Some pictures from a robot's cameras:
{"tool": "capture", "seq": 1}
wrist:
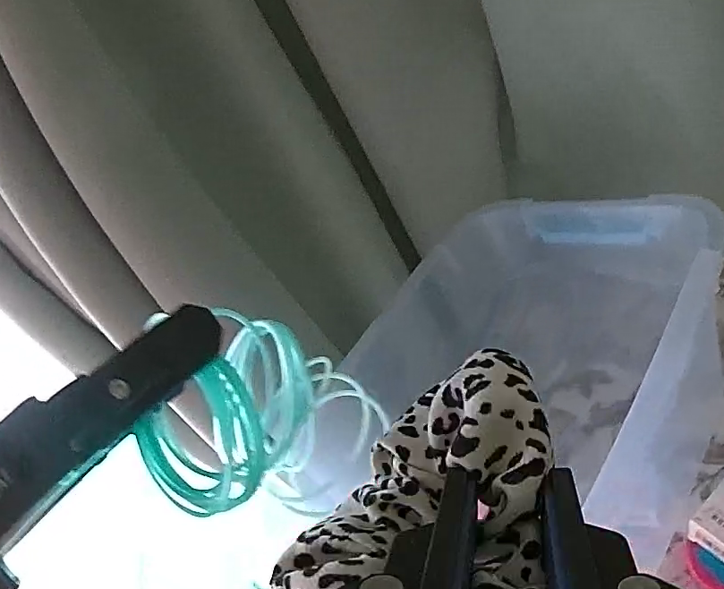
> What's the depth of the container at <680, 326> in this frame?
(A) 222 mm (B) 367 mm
A
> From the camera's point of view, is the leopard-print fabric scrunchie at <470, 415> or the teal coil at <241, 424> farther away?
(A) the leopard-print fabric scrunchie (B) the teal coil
B
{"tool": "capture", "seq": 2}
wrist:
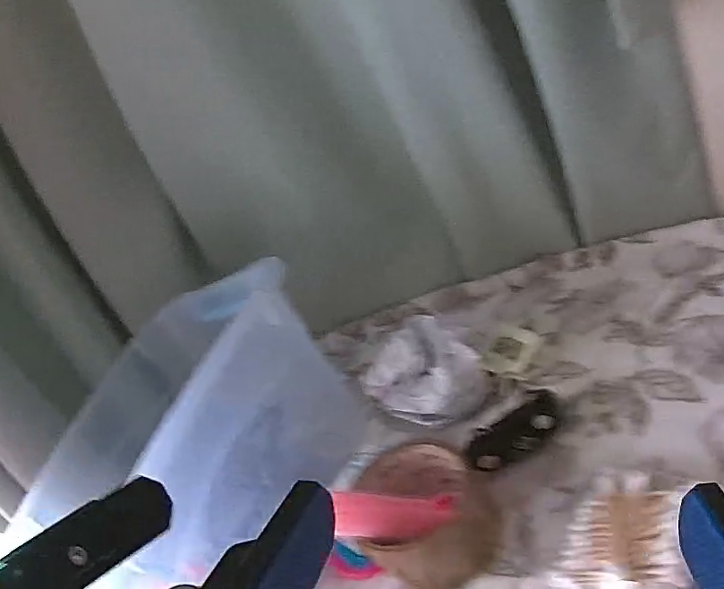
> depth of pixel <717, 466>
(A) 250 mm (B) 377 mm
A
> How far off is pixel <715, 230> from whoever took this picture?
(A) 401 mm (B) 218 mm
A
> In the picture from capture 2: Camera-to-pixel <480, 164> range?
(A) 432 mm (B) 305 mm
A
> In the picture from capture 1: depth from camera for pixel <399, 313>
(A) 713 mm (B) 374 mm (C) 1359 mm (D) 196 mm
B
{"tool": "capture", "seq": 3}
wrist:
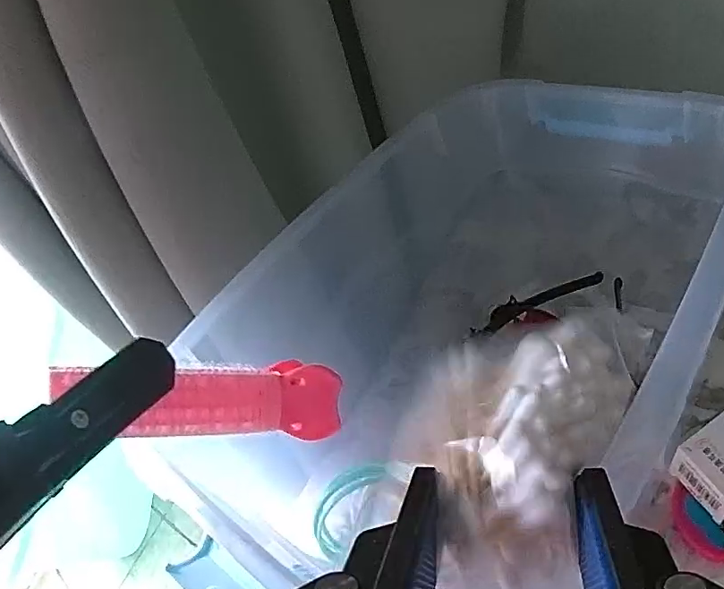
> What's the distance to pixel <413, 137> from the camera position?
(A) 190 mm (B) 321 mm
B
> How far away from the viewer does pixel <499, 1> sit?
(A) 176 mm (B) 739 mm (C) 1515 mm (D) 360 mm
D
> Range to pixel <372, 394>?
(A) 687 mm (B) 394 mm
B
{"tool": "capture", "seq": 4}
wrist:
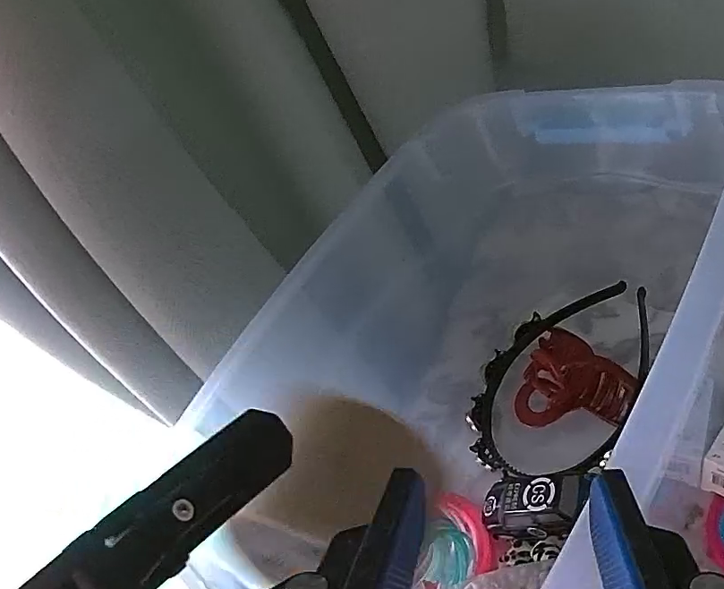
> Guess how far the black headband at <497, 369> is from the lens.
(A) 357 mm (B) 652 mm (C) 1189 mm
A
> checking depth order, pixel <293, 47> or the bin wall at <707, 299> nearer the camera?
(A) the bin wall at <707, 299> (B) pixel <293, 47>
A
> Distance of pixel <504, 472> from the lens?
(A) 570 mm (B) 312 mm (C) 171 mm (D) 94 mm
B
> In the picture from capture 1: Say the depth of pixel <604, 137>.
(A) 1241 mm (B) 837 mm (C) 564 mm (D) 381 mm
D
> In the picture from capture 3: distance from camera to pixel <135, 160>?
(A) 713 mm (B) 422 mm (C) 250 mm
C
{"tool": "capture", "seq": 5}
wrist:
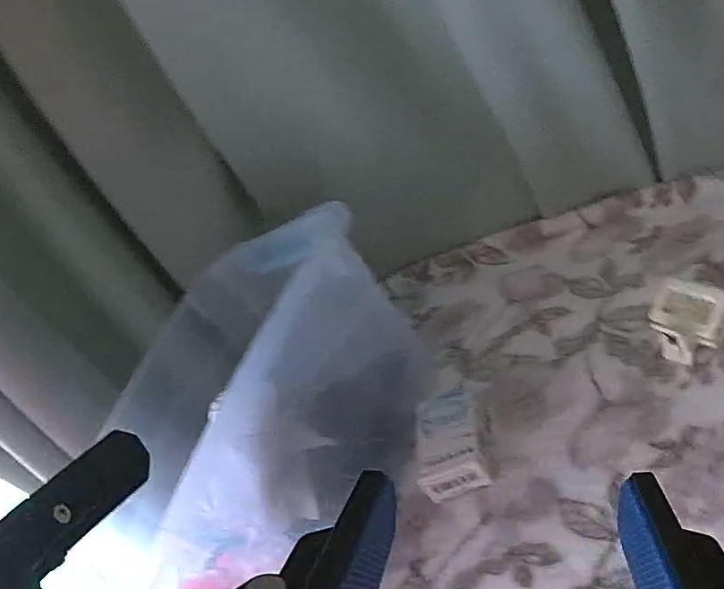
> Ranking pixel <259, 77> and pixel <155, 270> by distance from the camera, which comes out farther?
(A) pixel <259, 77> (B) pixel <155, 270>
B
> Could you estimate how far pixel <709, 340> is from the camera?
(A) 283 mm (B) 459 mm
A
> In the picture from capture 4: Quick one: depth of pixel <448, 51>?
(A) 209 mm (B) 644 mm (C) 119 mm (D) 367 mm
D
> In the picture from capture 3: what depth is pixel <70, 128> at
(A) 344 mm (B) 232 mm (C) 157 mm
B
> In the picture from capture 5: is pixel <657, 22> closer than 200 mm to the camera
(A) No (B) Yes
A
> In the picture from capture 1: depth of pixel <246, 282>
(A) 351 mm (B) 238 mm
A
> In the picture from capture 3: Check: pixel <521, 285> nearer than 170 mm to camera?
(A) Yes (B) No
B
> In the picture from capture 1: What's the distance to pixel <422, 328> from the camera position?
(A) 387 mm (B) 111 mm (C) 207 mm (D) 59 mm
A
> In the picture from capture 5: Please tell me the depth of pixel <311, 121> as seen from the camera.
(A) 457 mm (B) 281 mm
A
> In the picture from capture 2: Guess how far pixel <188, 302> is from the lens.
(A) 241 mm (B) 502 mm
B
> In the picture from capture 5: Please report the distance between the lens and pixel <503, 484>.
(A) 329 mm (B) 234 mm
A
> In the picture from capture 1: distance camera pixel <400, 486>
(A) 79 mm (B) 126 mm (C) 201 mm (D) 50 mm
B
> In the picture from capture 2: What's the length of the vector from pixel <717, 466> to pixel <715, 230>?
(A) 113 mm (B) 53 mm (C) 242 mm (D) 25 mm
C
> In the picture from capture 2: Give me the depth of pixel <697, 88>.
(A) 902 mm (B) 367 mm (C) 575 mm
B
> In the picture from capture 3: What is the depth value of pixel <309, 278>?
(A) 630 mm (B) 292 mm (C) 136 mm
B
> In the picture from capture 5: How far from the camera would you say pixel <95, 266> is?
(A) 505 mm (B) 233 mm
A
